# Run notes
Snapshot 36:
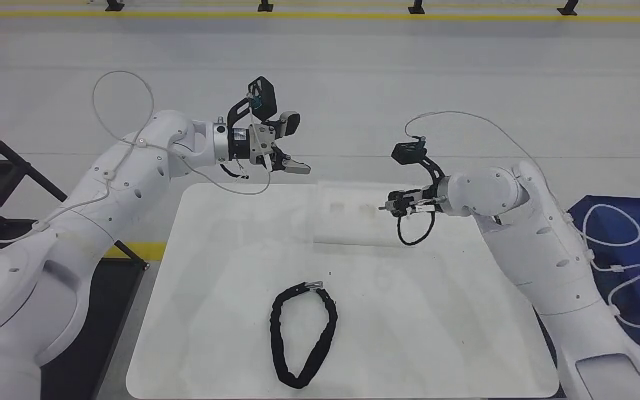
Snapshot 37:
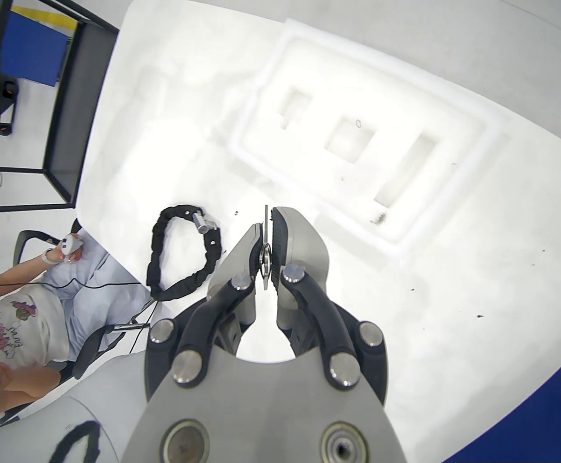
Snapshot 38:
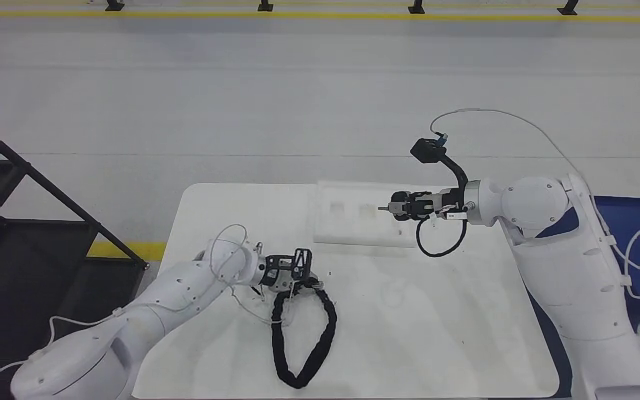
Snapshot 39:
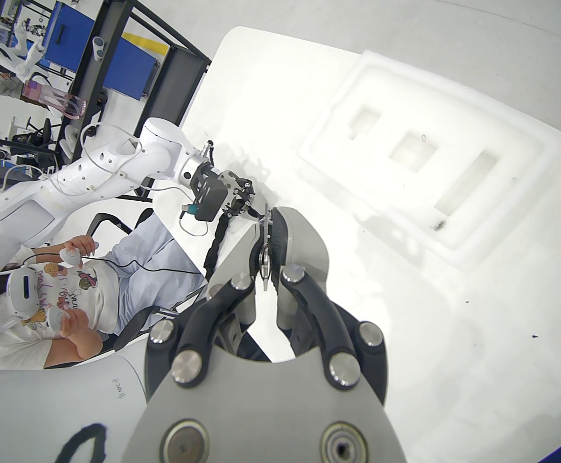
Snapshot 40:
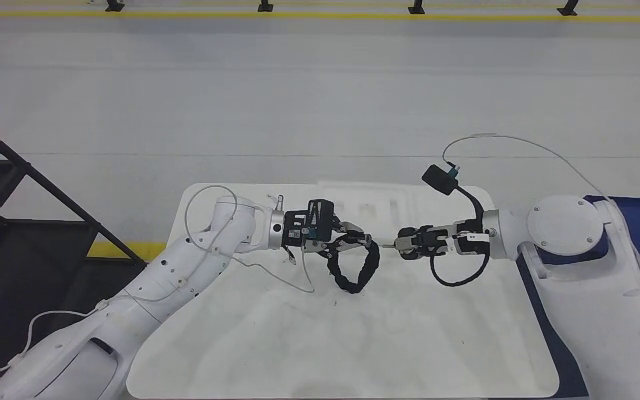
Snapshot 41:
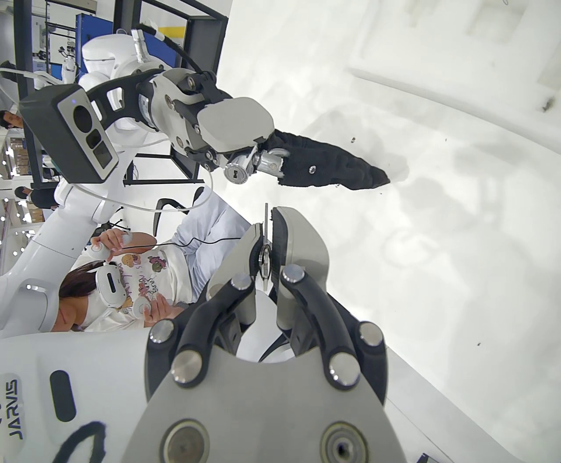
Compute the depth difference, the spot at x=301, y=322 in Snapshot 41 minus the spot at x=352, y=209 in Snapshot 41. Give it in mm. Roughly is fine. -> Approx. -311mm.
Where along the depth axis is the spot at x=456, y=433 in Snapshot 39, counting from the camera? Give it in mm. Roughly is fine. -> Approx. 276mm.
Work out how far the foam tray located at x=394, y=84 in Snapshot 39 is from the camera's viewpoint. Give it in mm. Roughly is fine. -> Approx. 317mm.
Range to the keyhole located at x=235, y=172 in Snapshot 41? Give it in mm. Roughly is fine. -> Approx. 157mm.
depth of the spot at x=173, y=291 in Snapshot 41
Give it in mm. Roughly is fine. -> Approx. 885mm.
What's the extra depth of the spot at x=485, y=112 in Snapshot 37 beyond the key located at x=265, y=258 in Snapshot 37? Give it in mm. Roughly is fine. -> Approx. 112mm.
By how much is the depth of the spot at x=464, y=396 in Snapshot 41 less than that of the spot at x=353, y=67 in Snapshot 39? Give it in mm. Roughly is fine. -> 88mm.
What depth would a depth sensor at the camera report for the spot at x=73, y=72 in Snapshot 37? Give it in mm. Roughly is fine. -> Approx. 876mm.
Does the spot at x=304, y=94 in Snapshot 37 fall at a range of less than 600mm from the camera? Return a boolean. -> True
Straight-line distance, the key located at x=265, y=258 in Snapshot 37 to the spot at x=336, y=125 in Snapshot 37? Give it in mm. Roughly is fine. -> Approx. 253mm.
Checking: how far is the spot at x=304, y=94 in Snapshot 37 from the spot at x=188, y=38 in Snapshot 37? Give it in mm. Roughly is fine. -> Approx. 286mm.
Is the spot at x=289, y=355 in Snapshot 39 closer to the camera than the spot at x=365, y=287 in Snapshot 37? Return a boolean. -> False
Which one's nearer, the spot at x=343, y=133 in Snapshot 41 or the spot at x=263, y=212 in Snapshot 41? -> The spot at x=343, y=133 in Snapshot 41.
